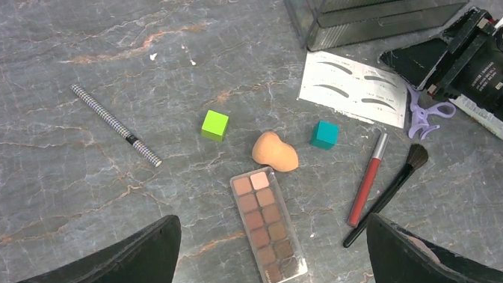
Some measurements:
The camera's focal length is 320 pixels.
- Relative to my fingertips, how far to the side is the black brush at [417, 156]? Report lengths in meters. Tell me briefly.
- 0.191 metres to the right, approximately.
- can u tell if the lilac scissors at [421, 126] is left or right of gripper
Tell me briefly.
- From what I can see, right.
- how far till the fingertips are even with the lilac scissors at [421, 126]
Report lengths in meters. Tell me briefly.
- 0.253 metres more.
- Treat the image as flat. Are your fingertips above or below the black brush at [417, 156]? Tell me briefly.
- The fingertips appear below the black brush at [417, 156] in the image.
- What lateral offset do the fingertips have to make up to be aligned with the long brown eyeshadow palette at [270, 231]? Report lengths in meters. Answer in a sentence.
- My estimate is 0.004 metres to the left.
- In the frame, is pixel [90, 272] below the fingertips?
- Yes.
